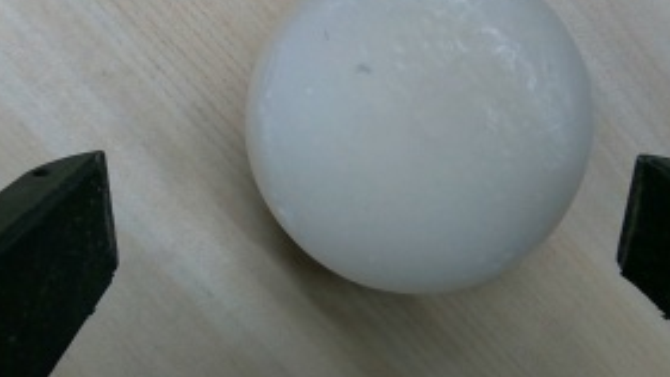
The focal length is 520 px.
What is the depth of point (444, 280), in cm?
9.6
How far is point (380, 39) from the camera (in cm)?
9.1
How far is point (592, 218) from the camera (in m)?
0.13
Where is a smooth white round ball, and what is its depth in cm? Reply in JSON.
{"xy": [420, 120], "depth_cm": 9.1}
